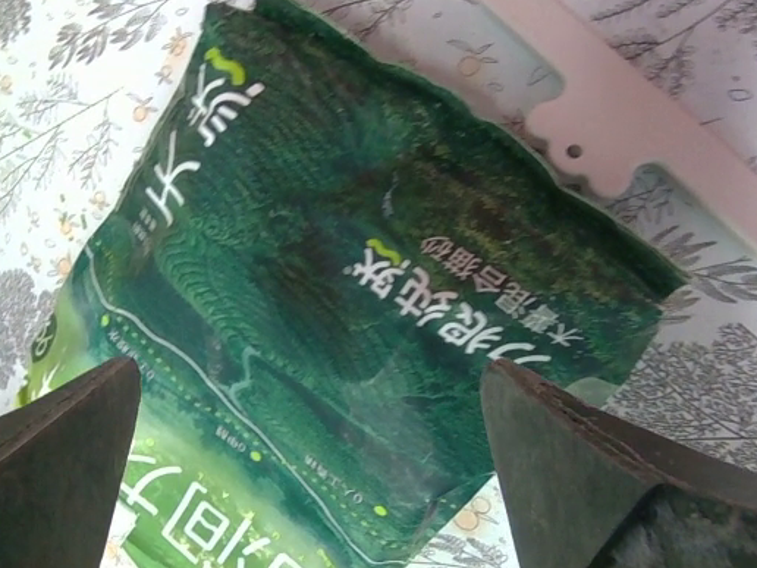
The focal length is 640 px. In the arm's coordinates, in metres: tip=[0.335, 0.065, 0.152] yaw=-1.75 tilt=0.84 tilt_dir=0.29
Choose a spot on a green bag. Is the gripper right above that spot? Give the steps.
Green bag: pixel (344, 248)
Going straight down, the gripper lands at: (403, 321)
Gap right in the picture ≈ -0.025 m
Gap up in the picture ≈ 0.023 m
Picture right, in the arm's axes = (cos(yaw), sin(yaw)) = (cos(-1.75), sin(-1.75)) = (-0.178, -0.984)
Picture up, in the arm's axes = (-sin(yaw), cos(yaw)) = (0.984, -0.178)
Move = gap right × picture right + gap up × picture up = -0.025 × (-0.178, -0.984) + 0.023 × (0.984, -0.178) = (0.027, 0.021) m
Target = tip + move = (0.335, 0.065) + (0.027, 0.021) = (0.362, 0.086) m
Length of the move = √(0.027² + 0.021²) = 0.034 m
Lined up (within 0.02 m)? 0.034 ≥ 0.02, so no
